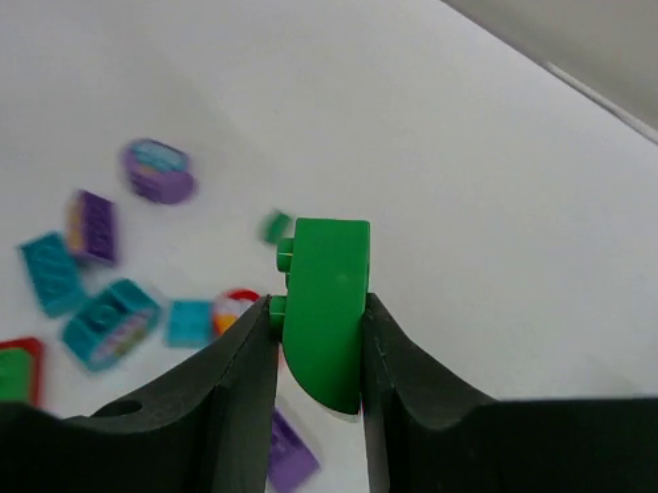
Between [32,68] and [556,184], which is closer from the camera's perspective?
[556,184]

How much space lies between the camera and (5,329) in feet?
1.298

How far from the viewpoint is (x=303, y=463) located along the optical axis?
0.330 m

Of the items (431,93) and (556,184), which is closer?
(556,184)

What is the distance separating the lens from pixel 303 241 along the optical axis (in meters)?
0.135

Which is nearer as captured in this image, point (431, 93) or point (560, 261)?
point (560, 261)

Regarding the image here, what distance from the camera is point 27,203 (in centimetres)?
45.7

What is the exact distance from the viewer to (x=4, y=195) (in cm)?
46.1

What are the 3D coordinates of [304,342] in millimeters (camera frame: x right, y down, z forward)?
(-6, 23, 126)

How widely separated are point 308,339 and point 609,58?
21.72 inches

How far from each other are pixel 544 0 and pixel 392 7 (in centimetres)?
17.2

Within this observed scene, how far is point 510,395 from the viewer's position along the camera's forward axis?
37.4 cm

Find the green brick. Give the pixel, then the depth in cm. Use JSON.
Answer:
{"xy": [325, 309], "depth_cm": 12.8}

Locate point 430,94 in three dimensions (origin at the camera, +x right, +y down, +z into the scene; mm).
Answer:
(105, -158, 540)

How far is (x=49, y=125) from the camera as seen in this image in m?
0.506

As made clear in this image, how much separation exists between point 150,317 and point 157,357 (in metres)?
0.031

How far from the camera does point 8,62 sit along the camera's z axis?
55.4 centimetres

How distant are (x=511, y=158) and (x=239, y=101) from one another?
273 millimetres
